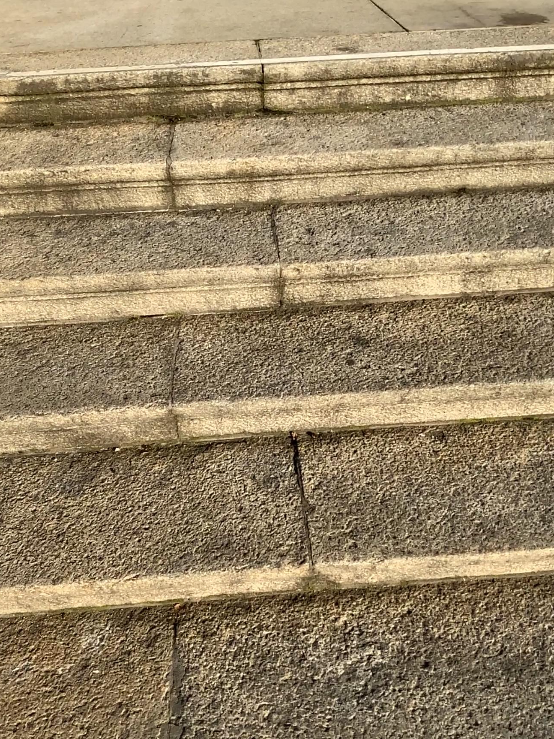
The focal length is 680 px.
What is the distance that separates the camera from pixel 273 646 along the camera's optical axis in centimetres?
123

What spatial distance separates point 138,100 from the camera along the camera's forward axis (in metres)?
1.93

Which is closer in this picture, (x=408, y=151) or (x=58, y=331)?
(x=58, y=331)

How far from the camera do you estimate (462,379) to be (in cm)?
142

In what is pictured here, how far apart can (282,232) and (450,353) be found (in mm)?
521

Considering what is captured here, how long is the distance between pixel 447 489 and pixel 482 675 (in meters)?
0.34

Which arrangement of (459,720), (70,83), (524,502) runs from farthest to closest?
(70,83)
(524,502)
(459,720)

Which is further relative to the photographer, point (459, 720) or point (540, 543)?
point (540, 543)

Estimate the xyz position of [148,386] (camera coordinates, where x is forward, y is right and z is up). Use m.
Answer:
(1.43, -0.27, -0.04)

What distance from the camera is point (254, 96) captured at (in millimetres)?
1922

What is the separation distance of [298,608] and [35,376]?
0.74m

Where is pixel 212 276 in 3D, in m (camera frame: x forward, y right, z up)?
(1.58, -0.15, 0.21)

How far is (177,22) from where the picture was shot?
2.40 metres

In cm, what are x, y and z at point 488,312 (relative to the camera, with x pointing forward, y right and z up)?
(163, 50, 14)

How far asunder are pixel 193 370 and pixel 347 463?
0.39m

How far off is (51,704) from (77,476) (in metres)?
0.44

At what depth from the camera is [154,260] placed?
162 cm

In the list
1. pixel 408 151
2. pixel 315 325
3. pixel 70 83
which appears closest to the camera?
pixel 315 325

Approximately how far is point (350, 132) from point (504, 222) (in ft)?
1.62

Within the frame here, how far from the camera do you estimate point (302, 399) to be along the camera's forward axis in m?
1.39

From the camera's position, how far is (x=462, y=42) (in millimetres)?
1999

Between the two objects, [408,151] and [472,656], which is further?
[408,151]

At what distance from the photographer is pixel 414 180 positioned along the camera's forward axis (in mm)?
1748
